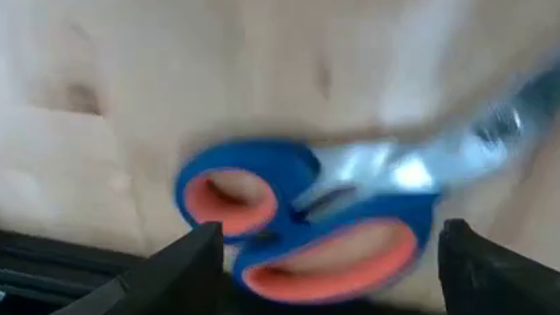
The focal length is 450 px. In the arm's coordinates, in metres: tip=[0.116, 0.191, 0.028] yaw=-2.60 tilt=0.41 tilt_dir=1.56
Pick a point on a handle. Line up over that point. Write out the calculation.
Handle: at (275, 163)
Where the gripper would land: (352, 148)
Gap right in the picture ≈ -0.023 m
Gap up in the picture ≈ -0.006 m
Picture right, in the arm's axes = (cos(yaw), sin(yaw)) = (cos(-2.60), sin(-2.60)) = (-0.857, -0.516)
Picture up, in the arm's axes = (-sin(yaw), cos(yaw)) = (0.516, -0.857)
Move = gap right · picture right + gap up · picture up = -0.023 · (-0.857, -0.516) + (-0.006) · (0.516, -0.857) = (0.017, 0.017) m
New position = tip + move = (0.116, 0.191) + (0.017, 0.017) = (0.133, 0.208) m
Distance to move = √(0.017² + 0.017²) = 0.024 m
Lined up already (within 0.02 m)? 0.024 ≥ 0.02, so no
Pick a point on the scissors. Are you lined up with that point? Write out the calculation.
Scissors: at (336, 191)
Where the gripper would land: (352, 148)
Gap right in the picture ≈ -0.004 m
Gap up in the picture ≈ -0.019 m
Picture right, in the arm's axes = (cos(yaw), sin(yaw)) = (cos(-2.60), sin(-2.60)) = (-0.857, -0.516)
Picture up, in the arm's axes = (-sin(yaw), cos(yaw)) = (0.516, -0.857)
Move = gap right · picture right + gap up · picture up = -0.004 · (-0.857, -0.516) + (-0.019) · (0.516, -0.857) = (-0.006, 0.018) m
New position = tip + move = (0.116, 0.191) + (-0.006, 0.018) = (0.110, 0.209) m
Distance to move = √((-0.006)² + 0.018²) = 0.019 m
Lined up (within 0.02 m)? 0.019 < 0.02, so yes
